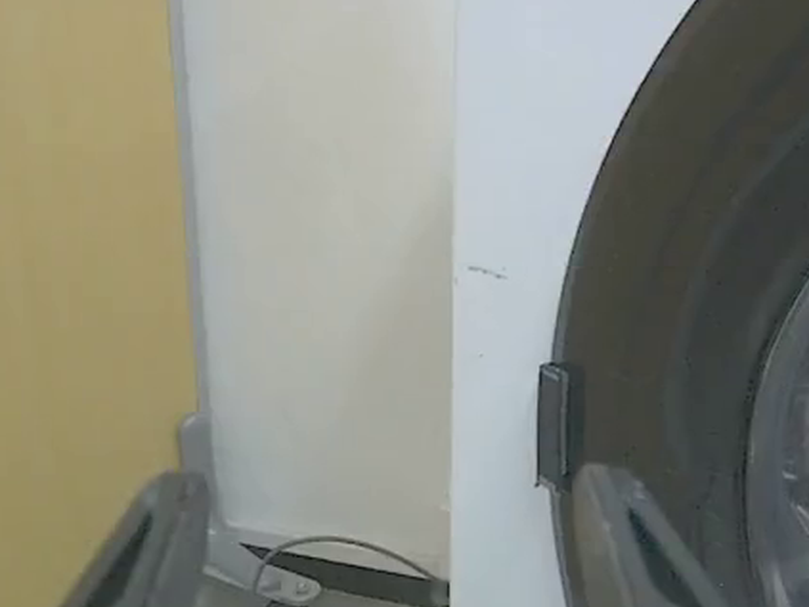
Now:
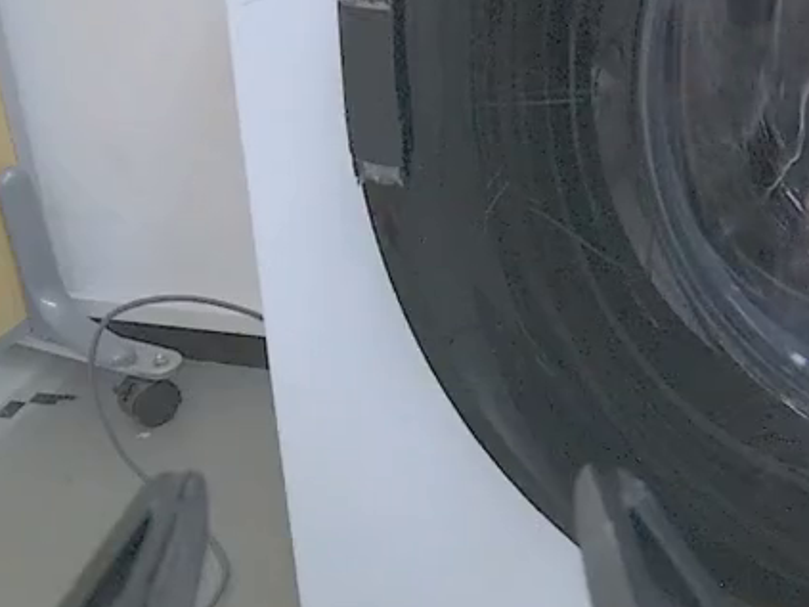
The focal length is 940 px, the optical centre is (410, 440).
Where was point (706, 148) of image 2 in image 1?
out of view
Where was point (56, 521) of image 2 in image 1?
out of view
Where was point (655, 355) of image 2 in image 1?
out of view
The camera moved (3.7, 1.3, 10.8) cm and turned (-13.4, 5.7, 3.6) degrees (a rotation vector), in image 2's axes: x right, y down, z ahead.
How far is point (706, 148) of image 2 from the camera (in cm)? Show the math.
In image 1: out of view, so can't triangulate
Depth: about 36.8 cm
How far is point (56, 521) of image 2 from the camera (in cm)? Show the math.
In image 1: out of view, so can't triangulate
Depth: about 93.1 cm
